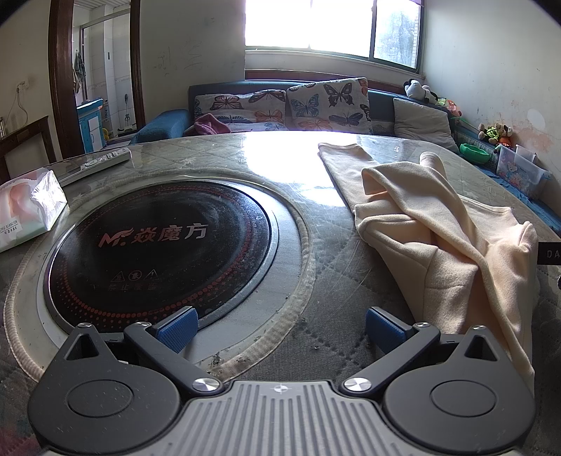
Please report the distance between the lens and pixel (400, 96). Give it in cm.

roughly 179.5 cm

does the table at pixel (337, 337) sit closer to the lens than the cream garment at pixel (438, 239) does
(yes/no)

yes

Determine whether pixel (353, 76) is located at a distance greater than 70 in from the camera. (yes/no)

yes

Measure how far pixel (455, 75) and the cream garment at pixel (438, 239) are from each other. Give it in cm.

roughly 294.4 cm

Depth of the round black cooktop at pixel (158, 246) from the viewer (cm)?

roughly 21.5 cm

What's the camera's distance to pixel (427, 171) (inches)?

roughly 9.4 in

